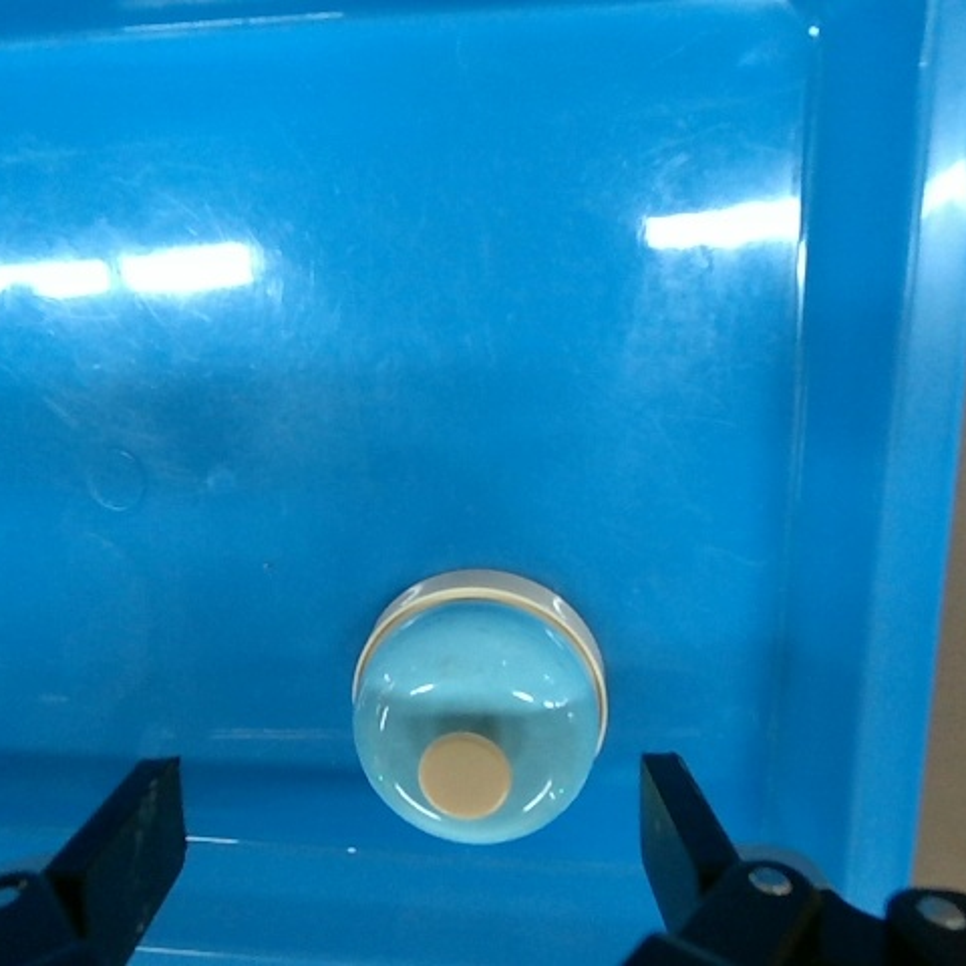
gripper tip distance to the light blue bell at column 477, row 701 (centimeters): 2.0
